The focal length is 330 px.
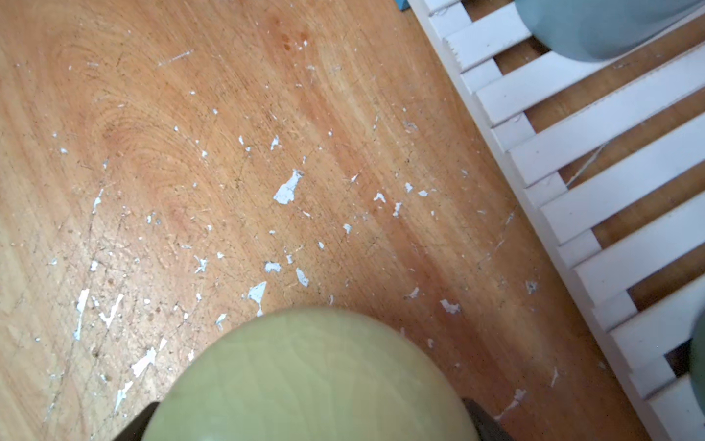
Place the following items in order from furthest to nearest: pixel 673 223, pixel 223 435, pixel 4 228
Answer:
pixel 673 223
pixel 4 228
pixel 223 435

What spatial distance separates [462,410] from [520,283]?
125mm

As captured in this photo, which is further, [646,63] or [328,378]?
[646,63]

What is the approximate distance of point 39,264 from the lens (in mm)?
147

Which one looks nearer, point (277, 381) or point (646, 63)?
point (277, 381)

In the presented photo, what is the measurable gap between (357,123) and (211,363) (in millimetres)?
146

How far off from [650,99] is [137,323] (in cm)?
28.4

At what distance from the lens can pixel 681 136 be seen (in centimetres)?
19.4

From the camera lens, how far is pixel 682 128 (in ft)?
0.638

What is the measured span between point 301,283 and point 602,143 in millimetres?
168

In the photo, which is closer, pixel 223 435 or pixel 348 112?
pixel 223 435

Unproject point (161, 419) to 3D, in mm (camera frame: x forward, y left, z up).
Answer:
(65, 41, -40)

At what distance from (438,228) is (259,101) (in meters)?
0.117

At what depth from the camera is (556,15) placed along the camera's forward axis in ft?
0.574

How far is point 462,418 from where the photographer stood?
7.7 centimetres

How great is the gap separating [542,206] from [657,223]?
0.190 ft

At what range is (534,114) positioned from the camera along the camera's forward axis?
202 millimetres

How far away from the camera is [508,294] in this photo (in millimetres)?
185

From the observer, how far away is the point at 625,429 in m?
0.184

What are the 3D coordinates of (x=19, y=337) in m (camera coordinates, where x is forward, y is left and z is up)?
(0.140, 0.164, -0.054)

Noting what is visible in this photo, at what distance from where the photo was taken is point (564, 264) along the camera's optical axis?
0.585 ft

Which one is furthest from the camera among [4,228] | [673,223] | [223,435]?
[673,223]

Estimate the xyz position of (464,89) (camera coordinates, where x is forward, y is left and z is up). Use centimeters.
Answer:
(18.6, -5.8, 6.5)
